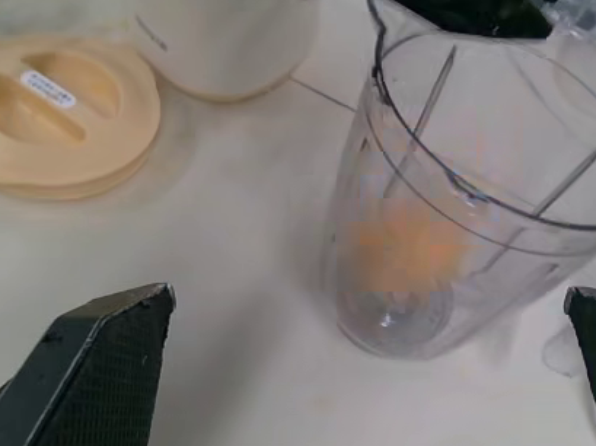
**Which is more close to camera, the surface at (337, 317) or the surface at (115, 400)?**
the surface at (115, 400)

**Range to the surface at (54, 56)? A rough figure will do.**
0.40 m

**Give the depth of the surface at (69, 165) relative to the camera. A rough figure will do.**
0.35 m

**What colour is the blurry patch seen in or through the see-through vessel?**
Orange

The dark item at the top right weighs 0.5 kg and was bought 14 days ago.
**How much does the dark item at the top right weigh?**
It weighs 0.5 kg.

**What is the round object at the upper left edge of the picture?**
A cream lid

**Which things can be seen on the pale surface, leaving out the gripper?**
Clear plastic jar, cream lid, cream container, dark green item

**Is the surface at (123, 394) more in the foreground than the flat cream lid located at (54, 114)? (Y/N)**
Y

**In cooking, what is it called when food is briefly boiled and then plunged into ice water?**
Blanching

